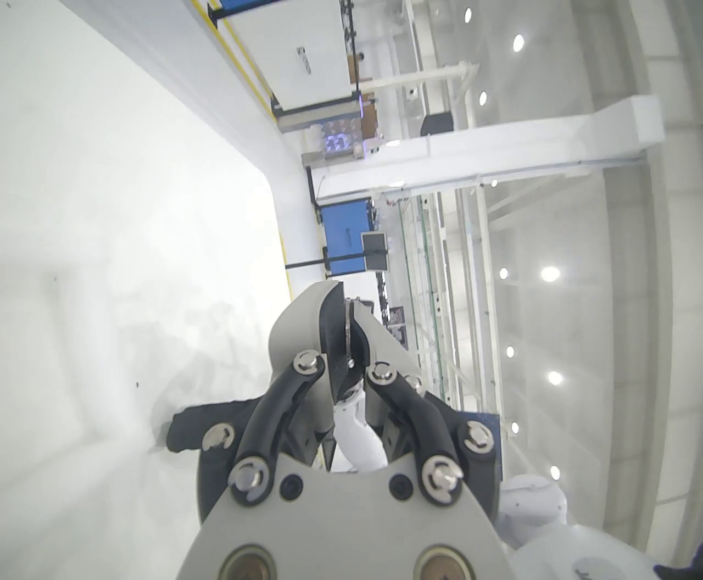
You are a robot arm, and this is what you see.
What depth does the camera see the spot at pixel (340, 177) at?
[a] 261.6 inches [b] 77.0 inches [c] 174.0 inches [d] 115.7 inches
[c] 174.0 inches

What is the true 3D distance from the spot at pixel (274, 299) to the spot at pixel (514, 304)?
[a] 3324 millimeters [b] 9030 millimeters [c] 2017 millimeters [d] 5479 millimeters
[d] 5479 millimeters

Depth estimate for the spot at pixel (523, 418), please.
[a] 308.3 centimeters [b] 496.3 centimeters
[b] 496.3 centimeters

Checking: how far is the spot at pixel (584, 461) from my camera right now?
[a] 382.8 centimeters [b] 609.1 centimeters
[a] 382.8 centimeters

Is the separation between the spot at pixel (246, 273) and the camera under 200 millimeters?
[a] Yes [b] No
[b] No

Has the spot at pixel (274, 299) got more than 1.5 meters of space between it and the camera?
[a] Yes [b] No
[b] No

